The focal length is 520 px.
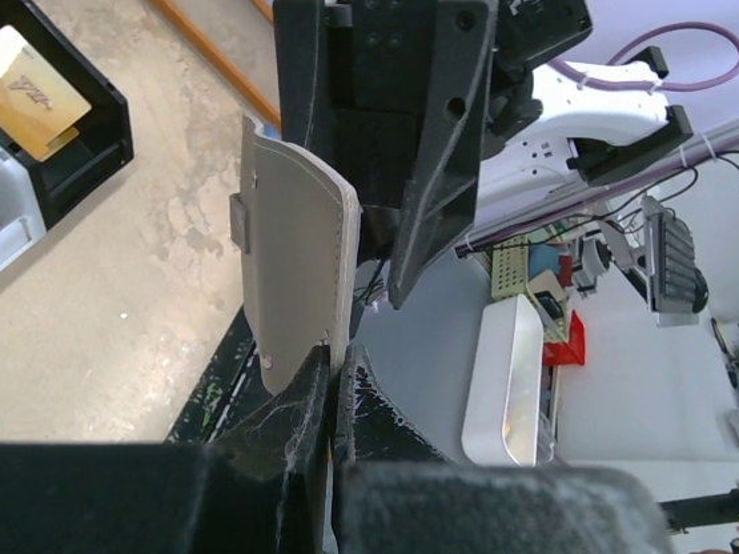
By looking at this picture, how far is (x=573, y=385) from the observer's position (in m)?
3.276

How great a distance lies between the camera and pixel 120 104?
17.72 inches

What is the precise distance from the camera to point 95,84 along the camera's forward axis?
17.42 inches

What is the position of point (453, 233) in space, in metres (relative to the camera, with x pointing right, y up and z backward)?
(0.039, 0.020, -0.240)

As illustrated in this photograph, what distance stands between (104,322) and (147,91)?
275 mm

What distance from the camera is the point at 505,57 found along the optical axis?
282 millimetres

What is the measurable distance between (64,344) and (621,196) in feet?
2.707

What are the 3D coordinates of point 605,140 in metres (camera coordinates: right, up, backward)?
(0.216, 0.125, -0.470)

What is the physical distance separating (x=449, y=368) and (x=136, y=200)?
56.3 cm

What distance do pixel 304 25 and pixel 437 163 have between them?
3.18 inches

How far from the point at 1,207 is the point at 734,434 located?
3.039 meters

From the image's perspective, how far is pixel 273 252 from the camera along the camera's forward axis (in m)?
0.168

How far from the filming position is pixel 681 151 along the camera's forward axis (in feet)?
2.602

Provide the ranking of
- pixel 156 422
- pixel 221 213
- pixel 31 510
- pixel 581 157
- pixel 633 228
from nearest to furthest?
pixel 31 510
pixel 156 422
pixel 581 157
pixel 221 213
pixel 633 228

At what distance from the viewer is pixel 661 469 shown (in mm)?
2563

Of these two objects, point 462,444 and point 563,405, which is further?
point 563,405

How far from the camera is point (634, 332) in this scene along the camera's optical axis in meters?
3.239

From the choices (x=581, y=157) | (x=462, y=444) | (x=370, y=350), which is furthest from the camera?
(x=462, y=444)

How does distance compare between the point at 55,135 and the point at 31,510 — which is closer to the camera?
the point at 31,510

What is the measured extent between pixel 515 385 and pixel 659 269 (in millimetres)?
329

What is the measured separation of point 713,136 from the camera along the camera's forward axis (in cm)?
77.0

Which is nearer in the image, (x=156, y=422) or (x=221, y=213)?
(x=156, y=422)

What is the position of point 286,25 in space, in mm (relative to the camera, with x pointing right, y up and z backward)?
(-34, 105, -214)
